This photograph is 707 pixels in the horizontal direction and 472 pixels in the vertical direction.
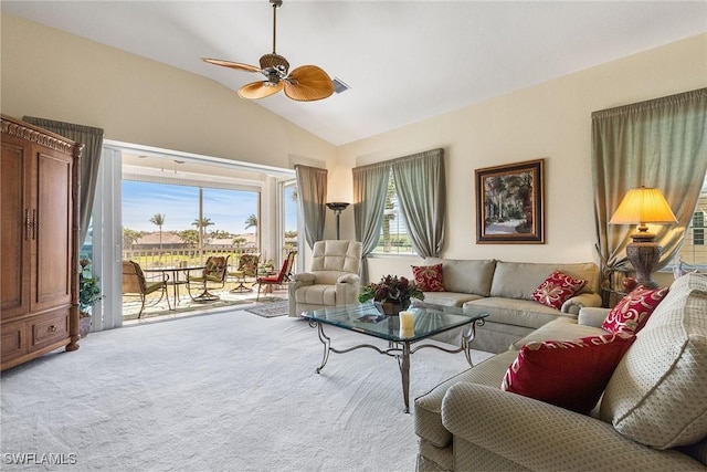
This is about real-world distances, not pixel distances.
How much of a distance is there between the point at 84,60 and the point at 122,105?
1.80ft

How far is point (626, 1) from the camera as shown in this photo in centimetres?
271

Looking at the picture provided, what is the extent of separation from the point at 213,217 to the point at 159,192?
1280 mm

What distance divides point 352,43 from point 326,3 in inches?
21.3

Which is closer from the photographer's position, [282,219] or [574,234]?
[574,234]

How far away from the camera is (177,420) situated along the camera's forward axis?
215cm

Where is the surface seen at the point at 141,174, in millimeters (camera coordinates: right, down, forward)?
(-4524, -1323, 7398)

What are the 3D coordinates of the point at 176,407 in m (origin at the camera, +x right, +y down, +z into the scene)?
(-1.19, 1.15, 2.32)

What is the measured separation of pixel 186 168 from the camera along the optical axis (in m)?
7.60

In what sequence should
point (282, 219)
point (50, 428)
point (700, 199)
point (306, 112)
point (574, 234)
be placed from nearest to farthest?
1. point (50, 428)
2. point (700, 199)
3. point (574, 234)
4. point (306, 112)
5. point (282, 219)

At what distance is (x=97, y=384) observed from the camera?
2703 millimetres

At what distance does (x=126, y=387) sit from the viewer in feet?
8.66

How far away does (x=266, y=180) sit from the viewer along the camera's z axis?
28.6 ft

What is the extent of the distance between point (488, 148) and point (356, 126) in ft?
7.04

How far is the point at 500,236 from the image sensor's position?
13.9 ft

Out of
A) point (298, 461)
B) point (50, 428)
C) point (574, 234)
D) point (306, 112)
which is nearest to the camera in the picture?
point (298, 461)

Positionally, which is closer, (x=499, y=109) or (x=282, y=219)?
(x=499, y=109)

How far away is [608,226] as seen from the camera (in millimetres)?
3402

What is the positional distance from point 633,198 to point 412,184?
264 cm

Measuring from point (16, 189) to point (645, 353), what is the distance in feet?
13.7

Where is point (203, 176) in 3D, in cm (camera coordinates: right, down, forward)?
(-343, -137, 793)

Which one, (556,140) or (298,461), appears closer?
(298,461)

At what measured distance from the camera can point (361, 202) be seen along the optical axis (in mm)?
5883
